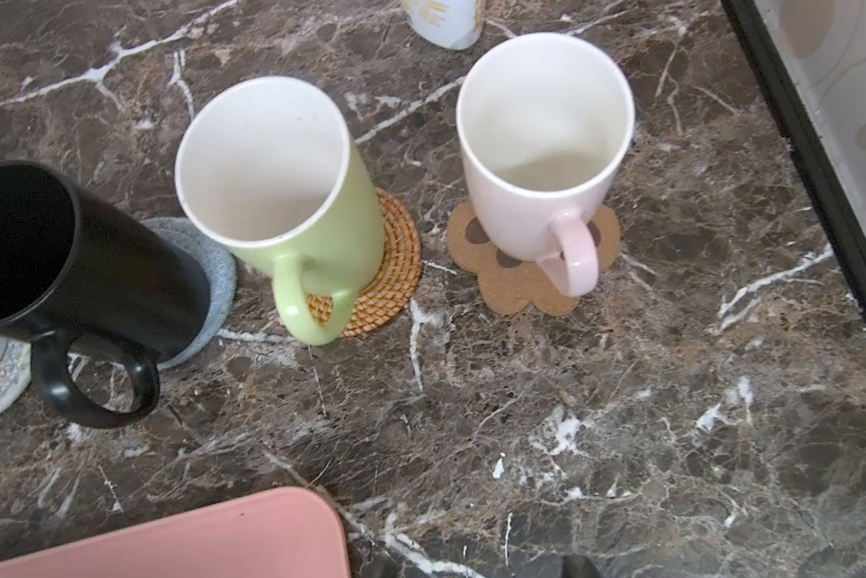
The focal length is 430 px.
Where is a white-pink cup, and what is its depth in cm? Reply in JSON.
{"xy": [546, 101], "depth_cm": 23.4}
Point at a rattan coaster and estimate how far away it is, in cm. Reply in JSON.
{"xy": [384, 299], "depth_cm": 29.3}
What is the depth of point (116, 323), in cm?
23.3
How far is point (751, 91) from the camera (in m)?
0.32
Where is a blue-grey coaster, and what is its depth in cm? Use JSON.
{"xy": [225, 280], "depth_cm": 29.9}
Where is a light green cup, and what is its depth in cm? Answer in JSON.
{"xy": [276, 192], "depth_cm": 25.8}
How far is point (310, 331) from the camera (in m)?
0.20
